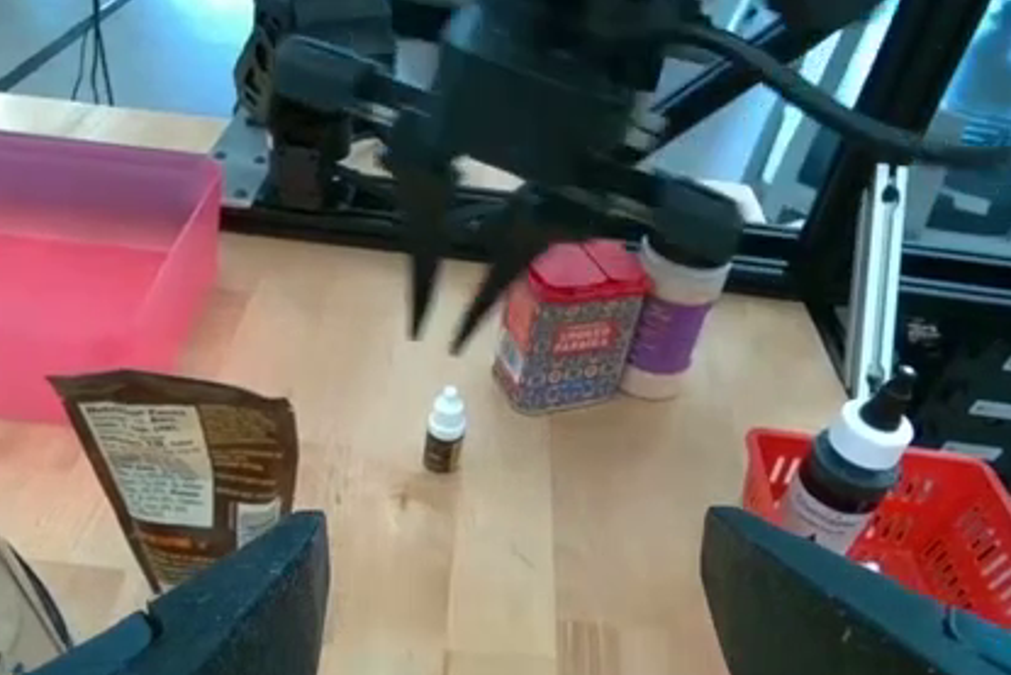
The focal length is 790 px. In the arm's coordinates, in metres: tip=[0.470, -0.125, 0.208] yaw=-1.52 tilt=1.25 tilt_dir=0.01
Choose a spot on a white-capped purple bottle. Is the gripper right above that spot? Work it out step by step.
White-capped purple bottle: at (676, 318)
Spot straight below the gripper: below the image
Gap right in the image ≈ 0.130 m
Gap up in the image ≈ 0.282 m
Image right, in the arm's axes = (cos(yaw), sin(yaw)) = (cos(-1.52), sin(-1.52)) = (0.051, -0.999)
Image up, in the arm's axes = (-sin(yaw), cos(yaw)) = (0.999, 0.051)
Move = gap right × image right + gap up × image up = 0.130 × (0.051, -0.999) + 0.282 × (0.999, 0.051) = (0.288, -0.115) m
New position = tip + move = (0.470, -0.125) + (0.288, -0.115) = (0.758, -0.240) m
Length of the move = √(0.288² + (-0.115)²) = 0.310 m
Lined up (within 0.02 m)? 0.310 ≥ 0.02, so no
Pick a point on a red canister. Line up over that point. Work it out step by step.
Red canister: at (573, 352)
Spot straight below the gripper: below the image
Gap right in the image ≈ 0.078 m
Gap up in the image ≈ 0.270 m
Image right, in the arm's axes = (cos(yaw), sin(yaw)) = (cos(-1.52), sin(-1.52)) = (0.051, -0.999)
Image up, in the arm's axes = (-sin(yaw), cos(yaw)) = (0.999, 0.051)
Move = gap right × image right + gap up × image up = 0.078 × (0.051, -0.999) + 0.270 × (0.999, 0.051) = (0.274, -0.064) m
New position = tip + move = (0.470, -0.125) + (0.274, -0.064) = (0.744, -0.189) m
Length of the move = √(0.274² + (-0.064)²) = 0.281 m
Lined up before moving (within 0.02 m)? 0.281 ≥ 0.02, so no
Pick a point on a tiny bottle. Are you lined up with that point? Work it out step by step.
Tiny bottle: at (444, 430)
Spot straight below the gripper: below the image
Gap right in the image ≈ 0.011 m
Gap up in the image ≈ 0.217 m
Image right, in the arm's axes = (cos(yaw), sin(yaw)) = (cos(-1.52), sin(-1.52)) = (0.051, -0.999)
Image up, in the arm's axes = (-sin(yaw), cos(yaw)) = (0.999, 0.051)
Move = gap right × image right + gap up × image up = 0.011 × (0.051, -0.999) + 0.217 × (0.999, 0.051) = (0.217, 0.000) m
New position = tip + move = (0.470, -0.125) + (0.217, 0.000) = (0.687, -0.125) m
Length of the move = √(0.217² + 0.000²) = 0.217 m
Lined up (within 0.02 m)? 0.217 ≥ 0.02, so no
